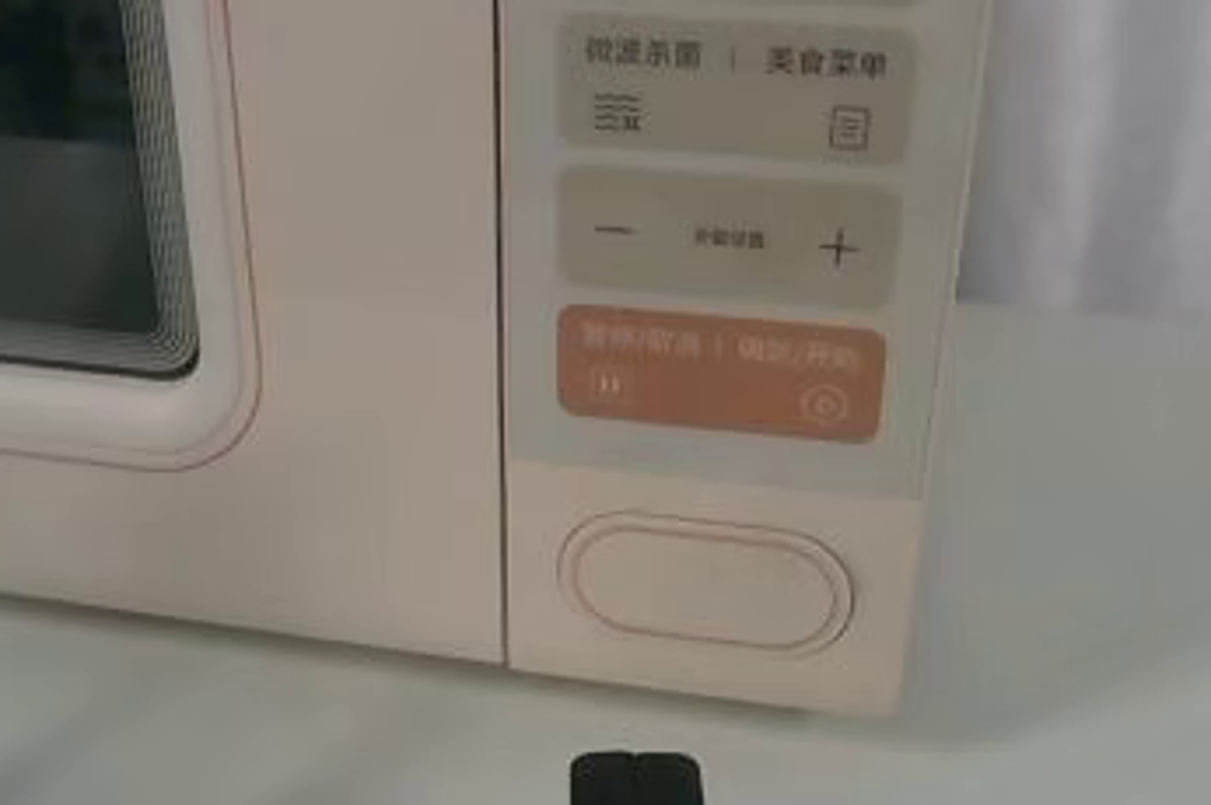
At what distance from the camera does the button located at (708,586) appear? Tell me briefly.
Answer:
The button located at (708,586) sits 0.269 metres from the camera.
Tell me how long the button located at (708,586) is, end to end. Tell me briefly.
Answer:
The overall length of the button located at (708,586) works out to 0.056 metres.
